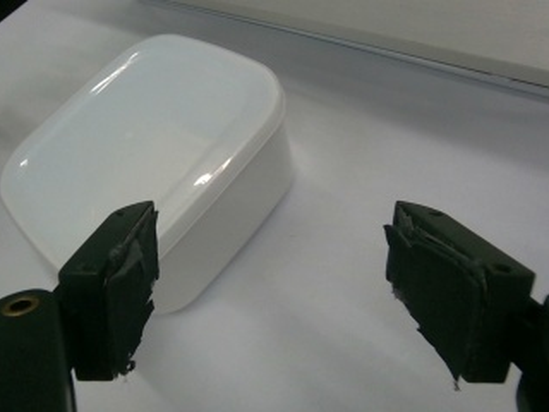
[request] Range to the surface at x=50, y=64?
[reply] 339 mm
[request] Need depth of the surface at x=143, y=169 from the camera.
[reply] 155 mm
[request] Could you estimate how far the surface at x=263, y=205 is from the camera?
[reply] 195 mm
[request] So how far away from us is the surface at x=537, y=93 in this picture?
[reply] 205 mm
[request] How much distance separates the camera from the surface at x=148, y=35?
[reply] 326 mm
